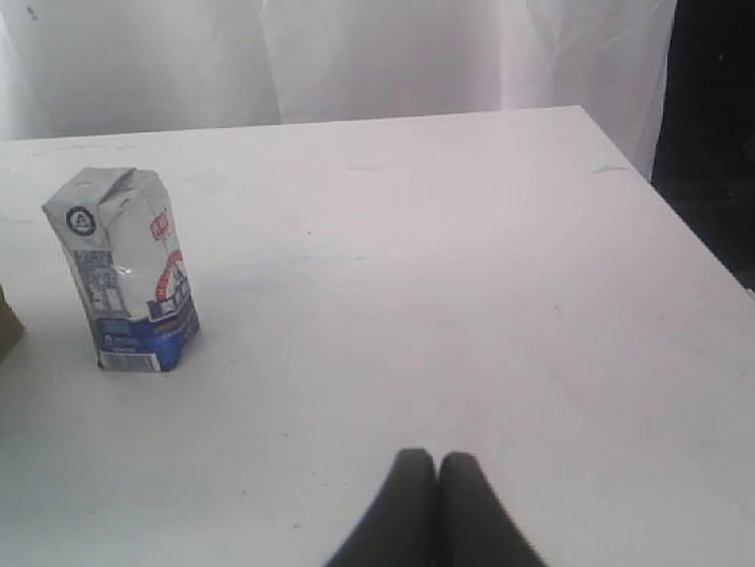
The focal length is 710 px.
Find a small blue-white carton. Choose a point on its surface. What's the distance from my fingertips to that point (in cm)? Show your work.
Where the fingertips would meet: at (432, 500), depth ≈ 12.0 cm
Small blue-white carton: at (122, 272), depth ≈ 36.3 cm
Forward = object depth − fingertip depth = 36.3 − 12.0 = 24.3 cm
Right of the fingertips ≈ -15.9 cm
Down from the fingertips ≈ -5.2 cm
Total distance = √(forward² + right² + down²) = √(24.3² + (-15.9)² + (-5.2)²) = 29.5 cm
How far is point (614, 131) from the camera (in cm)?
84.9
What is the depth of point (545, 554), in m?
0.290
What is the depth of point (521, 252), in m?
0.488
